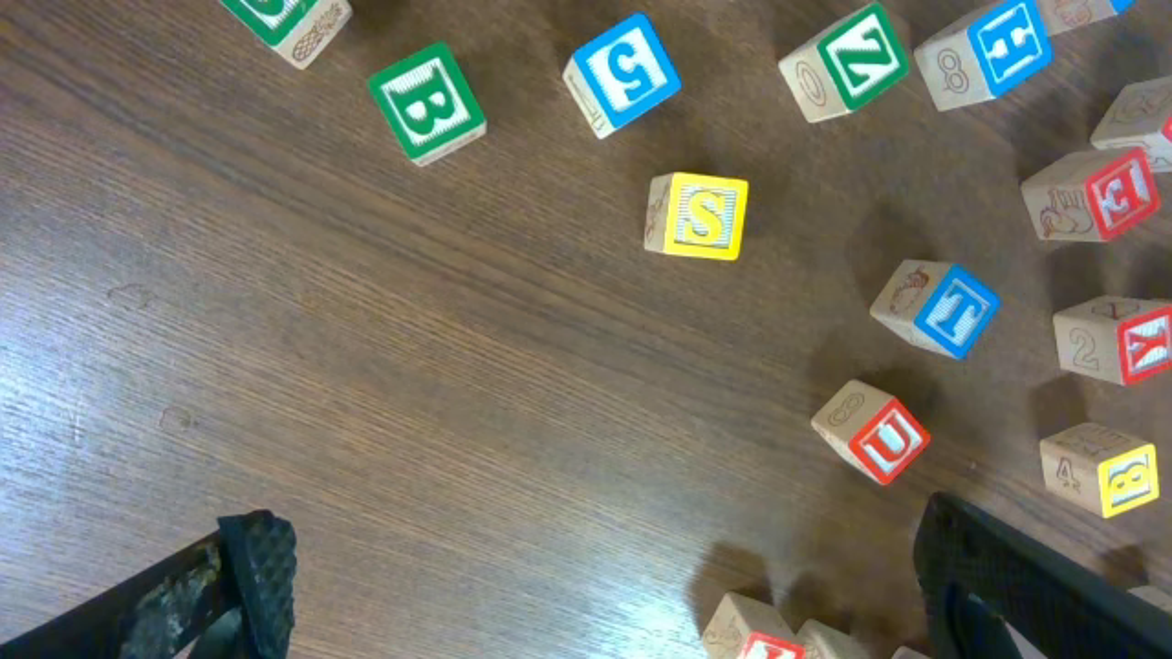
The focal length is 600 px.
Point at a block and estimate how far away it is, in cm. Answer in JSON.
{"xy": [619, 75], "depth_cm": 21.0}
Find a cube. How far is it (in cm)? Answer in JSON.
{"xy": [1101, 475], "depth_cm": 27.6}
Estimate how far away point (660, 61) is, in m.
0.211
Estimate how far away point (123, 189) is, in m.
0.220
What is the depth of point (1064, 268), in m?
0.288
